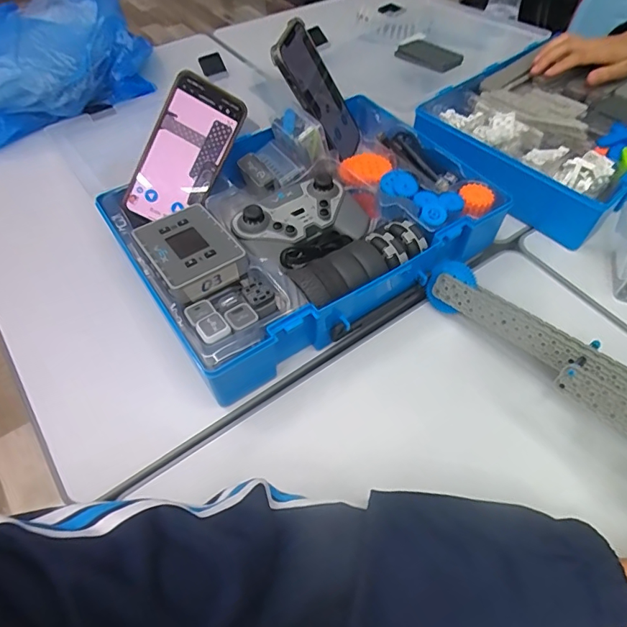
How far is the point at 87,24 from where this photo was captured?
64.7 centimetres

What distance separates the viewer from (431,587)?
0.894ft

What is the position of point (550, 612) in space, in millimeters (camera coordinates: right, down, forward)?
(142, 179, 268)

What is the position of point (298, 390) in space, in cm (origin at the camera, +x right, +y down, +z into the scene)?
(-1.4, 7.1, 41.7)

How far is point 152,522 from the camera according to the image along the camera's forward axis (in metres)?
0.255

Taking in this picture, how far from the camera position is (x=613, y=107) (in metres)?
0.605

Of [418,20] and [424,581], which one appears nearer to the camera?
[424,581]

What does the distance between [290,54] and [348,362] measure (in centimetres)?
33.3

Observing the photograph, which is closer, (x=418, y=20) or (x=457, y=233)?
(x=457, y=233)

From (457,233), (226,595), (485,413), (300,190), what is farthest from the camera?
(300,190)

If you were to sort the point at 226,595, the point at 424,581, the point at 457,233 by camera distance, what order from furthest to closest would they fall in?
the point at 457,233 → the point at 424,581 → the point at 226,595

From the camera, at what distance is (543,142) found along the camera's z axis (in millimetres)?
566

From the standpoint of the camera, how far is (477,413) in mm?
404

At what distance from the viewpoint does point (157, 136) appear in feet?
1.520

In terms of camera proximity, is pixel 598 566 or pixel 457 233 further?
pixel 457 233

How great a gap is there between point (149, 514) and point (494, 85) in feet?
2.211

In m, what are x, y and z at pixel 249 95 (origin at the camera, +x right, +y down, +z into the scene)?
(-0.103, -0.350, 0.719)

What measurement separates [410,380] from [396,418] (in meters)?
0.038

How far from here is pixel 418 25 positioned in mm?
813

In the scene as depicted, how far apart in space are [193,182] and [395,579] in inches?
16.14

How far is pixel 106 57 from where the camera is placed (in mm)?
627

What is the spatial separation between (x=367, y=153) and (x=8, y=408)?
101.8 centimetres

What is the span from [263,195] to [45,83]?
347 mm
